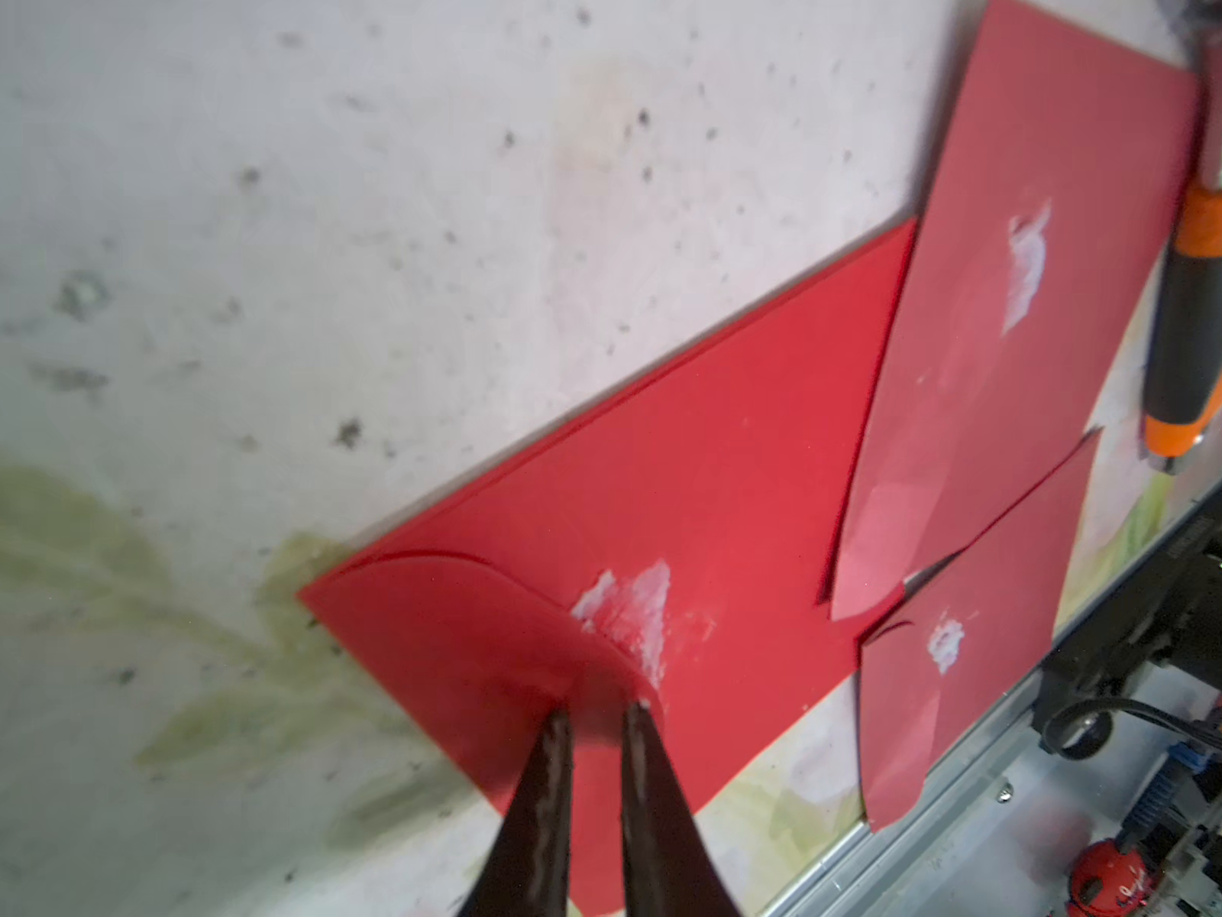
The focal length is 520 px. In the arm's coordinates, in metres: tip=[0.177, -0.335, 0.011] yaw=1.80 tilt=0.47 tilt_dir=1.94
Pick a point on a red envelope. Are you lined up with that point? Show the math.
Red envelope: pixel (1063, 163)
Going straight down, the gripper lands at: (598, 736)
Gap right in the image ~ 0.106 m
Gap up in the image ~ 0.091 m
Image right, in the arm's axes = (cos(yaw), sin(yaw)) = (cos(1.80), sin(1.80)) = (-0.227, 0.974)
Image up, in the arm's axes = (-sin(yaw), cos(yaw)) = (-0.974, -0.227)
Move = gap right * image right + gap up * image up = 0.106 * (-0.227, 0.974) + 0.091 * (-0.974, -0.227) = (-0.113, 0.083) m
New position = tip + move = (0.177, -0.335) + (-0.113, 0.083) = (0.064, -0.252) m
Distance to move = sqrt((-0.113)**2 + 0.083**2) = 0.140 m
Lined up (within 0.02 m)? 0.140 >= 0.02, so no
